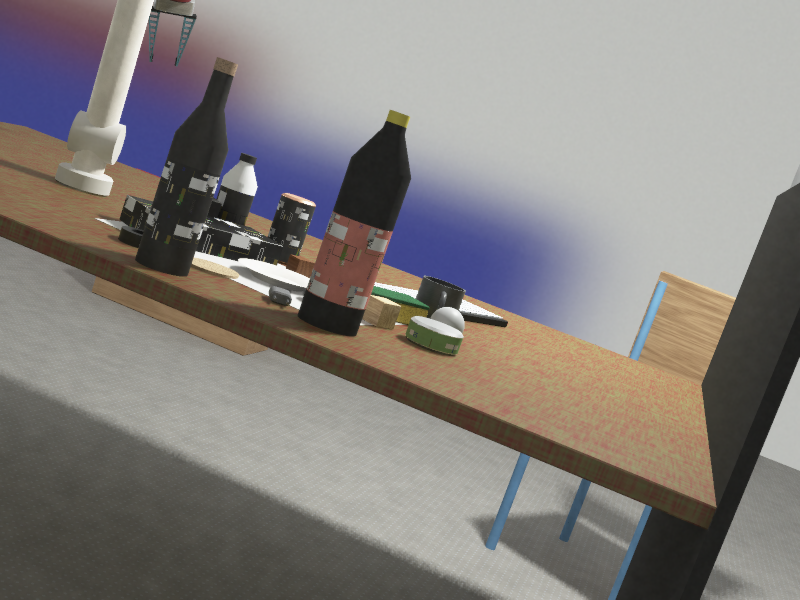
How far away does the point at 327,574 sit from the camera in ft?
7.529

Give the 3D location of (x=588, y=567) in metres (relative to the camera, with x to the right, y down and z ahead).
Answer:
(0.532, 0.755, 2.944)

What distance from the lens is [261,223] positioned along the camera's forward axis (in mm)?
2415

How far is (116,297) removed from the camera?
4.073m

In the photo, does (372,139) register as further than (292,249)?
No

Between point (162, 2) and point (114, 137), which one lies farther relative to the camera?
point (162, 2)

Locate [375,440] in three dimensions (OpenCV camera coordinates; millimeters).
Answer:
(-81, 465, 3452)

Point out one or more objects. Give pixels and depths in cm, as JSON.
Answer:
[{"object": "bottle", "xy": [359, 231], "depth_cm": 140.7}, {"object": "can", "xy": [434, 336], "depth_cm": 155.0}]

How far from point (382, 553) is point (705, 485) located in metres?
1.345

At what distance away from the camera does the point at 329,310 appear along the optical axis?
1423mm

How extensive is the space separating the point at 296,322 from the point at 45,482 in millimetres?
1108

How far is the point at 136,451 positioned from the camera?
2617 millimetres

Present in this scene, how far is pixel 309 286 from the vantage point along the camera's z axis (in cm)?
144.4

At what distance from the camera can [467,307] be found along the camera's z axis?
206.6 cm

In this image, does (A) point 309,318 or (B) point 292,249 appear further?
(B) point 292,249

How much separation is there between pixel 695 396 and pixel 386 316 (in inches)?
31.46

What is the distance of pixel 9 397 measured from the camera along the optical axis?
2.678m

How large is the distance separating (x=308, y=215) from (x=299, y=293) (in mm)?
286
